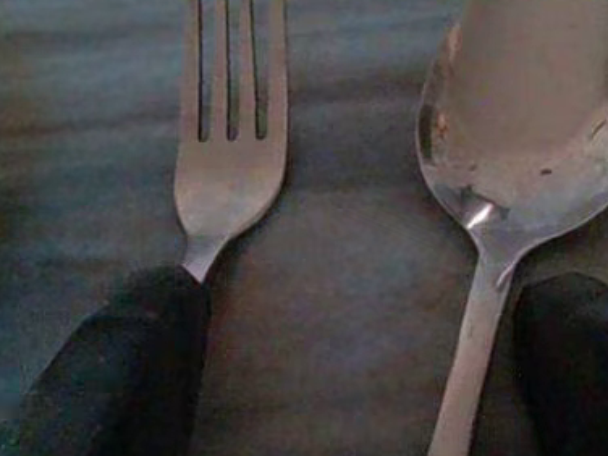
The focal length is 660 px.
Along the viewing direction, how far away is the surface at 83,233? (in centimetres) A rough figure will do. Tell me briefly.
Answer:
Estimated at 12 cm.
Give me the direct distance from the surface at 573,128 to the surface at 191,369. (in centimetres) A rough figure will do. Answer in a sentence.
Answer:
They're about 7 cm apart.
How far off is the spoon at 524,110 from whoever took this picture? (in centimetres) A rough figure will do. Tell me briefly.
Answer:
Roughly 11 cm.
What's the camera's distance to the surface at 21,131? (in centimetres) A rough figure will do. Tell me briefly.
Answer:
14 cm.
